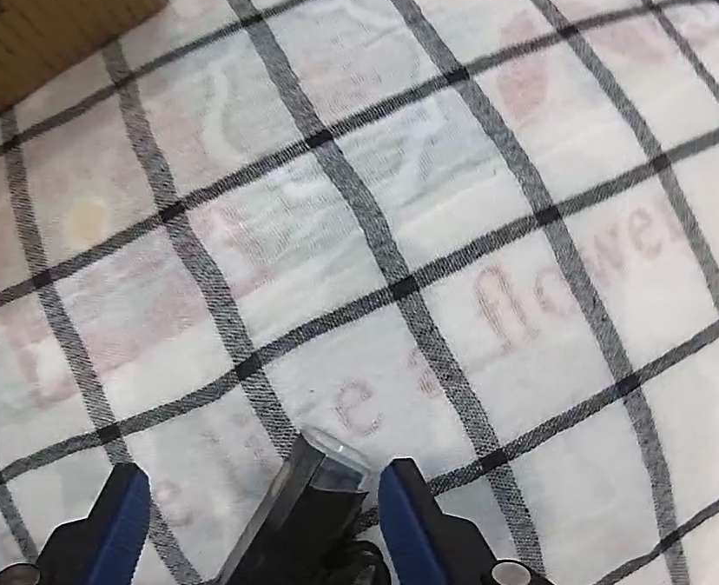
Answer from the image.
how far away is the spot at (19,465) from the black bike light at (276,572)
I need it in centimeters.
10.0
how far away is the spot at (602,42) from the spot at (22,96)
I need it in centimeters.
22.5
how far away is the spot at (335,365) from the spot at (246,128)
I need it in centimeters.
8.2
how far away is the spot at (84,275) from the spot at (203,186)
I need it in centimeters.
5.0
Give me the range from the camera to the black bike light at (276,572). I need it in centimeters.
12.1
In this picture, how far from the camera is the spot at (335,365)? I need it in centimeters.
15.6
